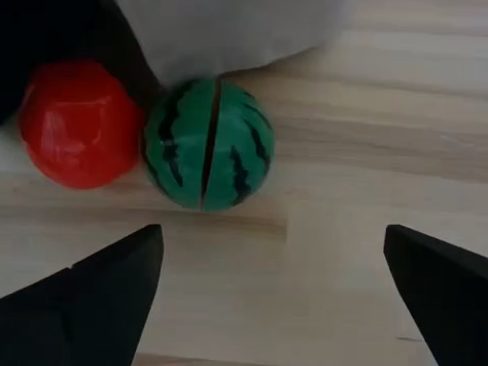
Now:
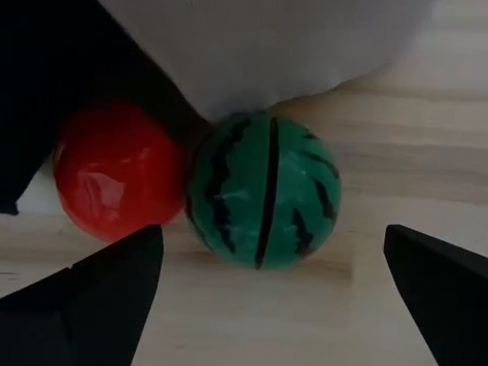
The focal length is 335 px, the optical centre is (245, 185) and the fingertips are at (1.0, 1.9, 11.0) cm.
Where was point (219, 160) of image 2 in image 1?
[171, 105]
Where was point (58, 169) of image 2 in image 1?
[26, 111]
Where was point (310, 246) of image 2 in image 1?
[246, 183]
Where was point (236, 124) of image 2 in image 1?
[186, 81]
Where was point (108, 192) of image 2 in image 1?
[71, 135]
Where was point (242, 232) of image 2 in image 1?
[189, 170]
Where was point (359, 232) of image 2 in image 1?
[293, 193]
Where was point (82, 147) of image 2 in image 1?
[50, 90]
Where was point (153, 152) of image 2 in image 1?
[114, 104]
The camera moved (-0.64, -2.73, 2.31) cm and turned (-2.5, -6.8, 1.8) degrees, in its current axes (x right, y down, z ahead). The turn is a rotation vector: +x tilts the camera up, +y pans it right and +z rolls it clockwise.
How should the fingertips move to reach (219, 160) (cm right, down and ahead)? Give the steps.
In image 1: (171, 105)
Lens distortion: small
With the camera's turn undone = (171, 105) rotated by (2.5, 6.8, -1.8) degrees = (209, 93)
Parallax in y = 93 - 160 = -67 px
Pixels from centre = 93 - 185 = -92 px
Depth = (focal length × move down - pixels from centre × move ahead) / parallax = (335 × (-2.73) - (-92) × 2.31) / (-67) = (-914.55 - (-212.52)) / (-67) = -702.03 / (-67) = 10.5 cm
Right of the camera = (x - centre x) × depth / focal length = (219 - 245) × 10.5 / 335 = -0.8 cm
Down from the camera = (y - centre y) × depth / focal length = (160 - 185) × 10.5 / 335 = -0.8 cm
From the fingertips = (right, down, depth) - fingertips = (-0.8, -0.8, 10.5) - (1.0, 1.9, 11.0) = (-1.8, -2.7, -0.5) cm
Is that point where the fingertips would close? no
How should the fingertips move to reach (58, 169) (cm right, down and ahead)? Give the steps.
In image 1: (26, 111)
Lens distortion: small
With the camera's turn undone = (26, 111) rotated by (2.5, 6.8, -1.8) degrees = (75, 107)
Parallax in y = 107 - 169 = -62 px
Pixels from centre = 107 - 185 = -78 px
Depth = (focal length × move down - pixels from centre × move ahead) / parallax = (335 × (-2.73) - (-78) × 2.31) / (-62) = (-914.55 - (-180.18)) / (-62) = -734.37 / (-62) = 11.8 cm
Right of the camera = (x - centre x) × depth / focal length = (58 - 245) × 11.8 / 335 = -6.6 cm
Down from the camera = (y - centre y) × depth / focal length = (169 - 185) × 11.8 / 335 = -0.6 cm
From the fingertips = (right, down, depth) - fingertips = (-6.6, -0.6, 11.8) - (1.0, 1.9, 11.0) = (-7.6, -2.5, 0.8) cm
Is that point where the fingertips would close? no
